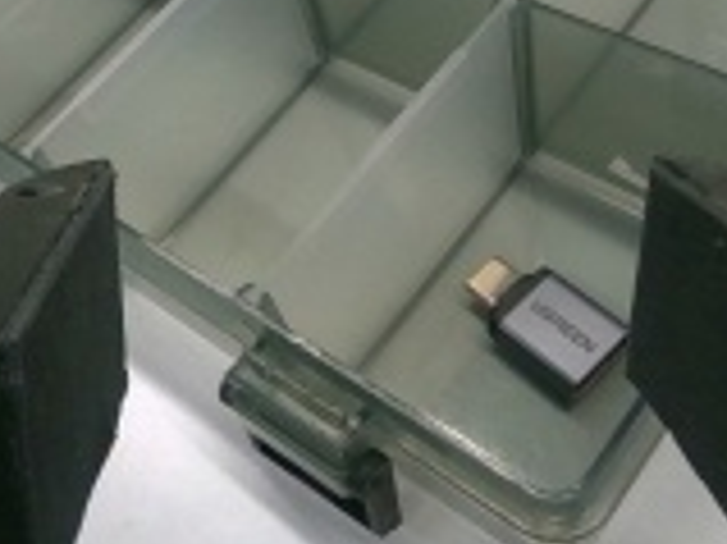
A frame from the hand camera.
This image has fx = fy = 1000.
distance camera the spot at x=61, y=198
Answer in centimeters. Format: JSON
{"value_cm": 9.0}
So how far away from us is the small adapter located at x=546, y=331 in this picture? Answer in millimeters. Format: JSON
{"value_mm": 158}
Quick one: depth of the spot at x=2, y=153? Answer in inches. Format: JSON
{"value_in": 6.0}
